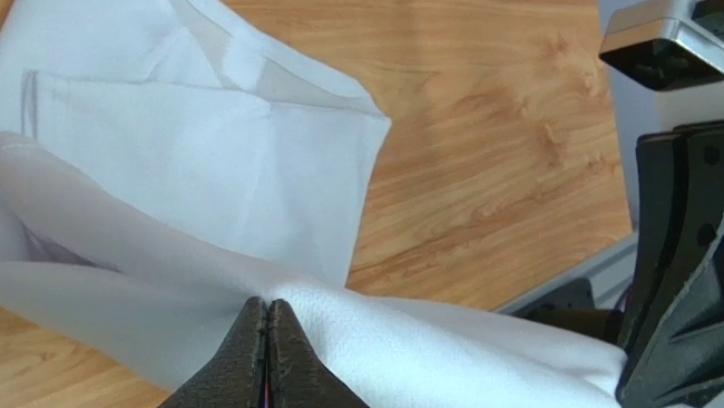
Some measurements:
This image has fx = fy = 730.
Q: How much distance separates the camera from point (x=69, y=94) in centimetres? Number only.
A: 31.7
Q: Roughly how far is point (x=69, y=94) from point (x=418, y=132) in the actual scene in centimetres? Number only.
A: 27.1
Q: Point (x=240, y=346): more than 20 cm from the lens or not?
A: No.
